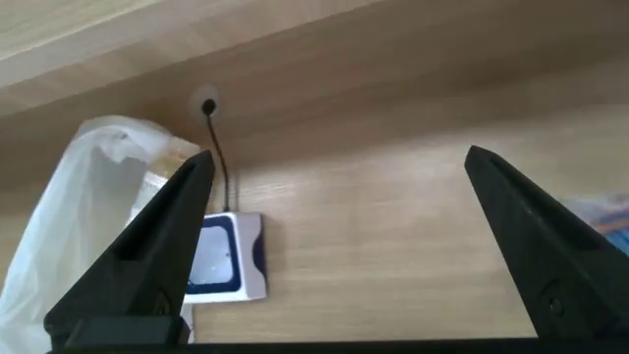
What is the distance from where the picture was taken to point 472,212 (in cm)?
30.6

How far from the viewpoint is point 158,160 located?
412mm
